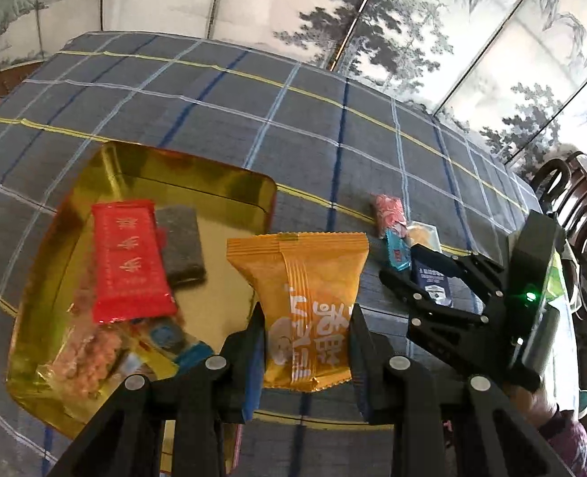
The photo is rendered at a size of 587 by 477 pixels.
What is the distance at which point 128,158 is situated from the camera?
220 millimetres

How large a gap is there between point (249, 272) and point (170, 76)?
396mm

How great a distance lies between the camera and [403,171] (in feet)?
1.234

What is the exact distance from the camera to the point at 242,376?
0.075 metres

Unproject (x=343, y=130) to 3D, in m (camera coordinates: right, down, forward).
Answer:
(0.073, -0.160, 0.381)

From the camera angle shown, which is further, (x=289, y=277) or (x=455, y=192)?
(x=455, y=192)

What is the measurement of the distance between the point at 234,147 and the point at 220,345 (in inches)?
8.53

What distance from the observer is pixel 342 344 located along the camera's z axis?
0.101m

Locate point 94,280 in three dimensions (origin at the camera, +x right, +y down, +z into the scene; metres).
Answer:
(-0.155, 0.032, 0.171)

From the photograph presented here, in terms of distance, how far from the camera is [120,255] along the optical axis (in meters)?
0.174

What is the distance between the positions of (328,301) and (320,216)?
190mm

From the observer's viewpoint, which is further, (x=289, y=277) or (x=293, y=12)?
(x=293, y=12)

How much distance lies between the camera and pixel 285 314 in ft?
0.341

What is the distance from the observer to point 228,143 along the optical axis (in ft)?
1.000

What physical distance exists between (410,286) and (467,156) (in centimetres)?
44.4

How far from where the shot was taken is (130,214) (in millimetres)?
200

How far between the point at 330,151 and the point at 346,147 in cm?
3.2

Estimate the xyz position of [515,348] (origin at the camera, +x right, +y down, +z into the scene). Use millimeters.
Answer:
(149, 75, 130)

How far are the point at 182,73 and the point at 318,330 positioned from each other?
0.434 m

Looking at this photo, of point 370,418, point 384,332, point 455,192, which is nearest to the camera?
point 370,418

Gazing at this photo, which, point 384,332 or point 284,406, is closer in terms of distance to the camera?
point 284,406

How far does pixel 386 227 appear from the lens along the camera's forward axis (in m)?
0.285

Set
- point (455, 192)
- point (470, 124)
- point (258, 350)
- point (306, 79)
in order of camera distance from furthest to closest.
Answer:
point (470, 124), point (306, 79), point (455, 192), point (258, 350)
